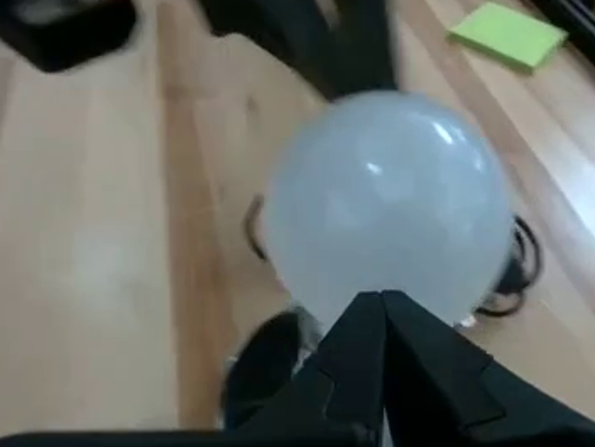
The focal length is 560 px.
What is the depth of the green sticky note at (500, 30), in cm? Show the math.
Physical span ~ 7.1 cm
Opposite edges: (469, 17), (550, 52)
Span in the image = sqrt((550 - 469)**2 + (52 - 17)**2) = 88 px
Depth = focal length * physical span / span in the image = 560 * 7.1 / 88 = 45.2 cm
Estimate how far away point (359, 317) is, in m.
0.093
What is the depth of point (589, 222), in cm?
31.8
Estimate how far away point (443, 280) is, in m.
0.137
